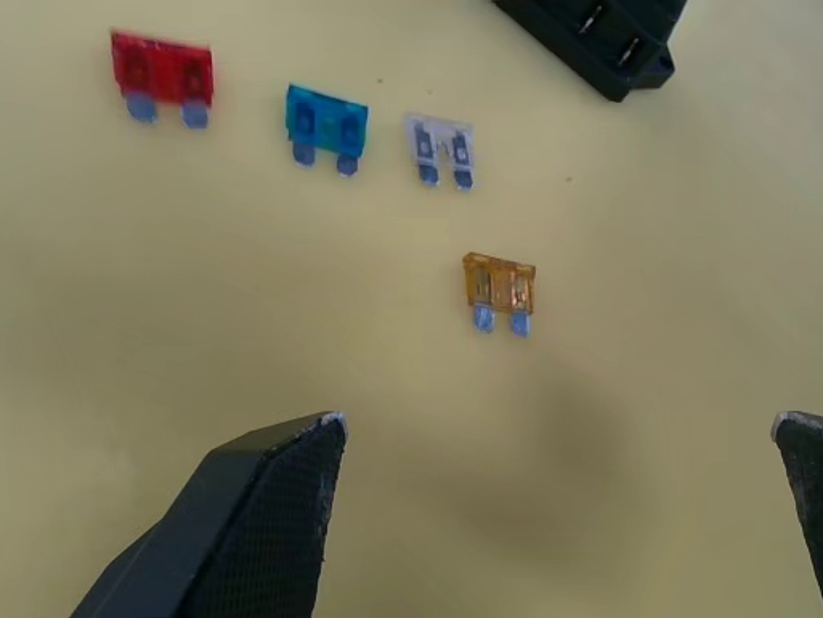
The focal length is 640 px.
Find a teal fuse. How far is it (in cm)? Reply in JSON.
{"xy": [324, 121], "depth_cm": 14.6}
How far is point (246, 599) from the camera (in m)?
0.067
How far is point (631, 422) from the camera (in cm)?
15.5
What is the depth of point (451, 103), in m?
0.173
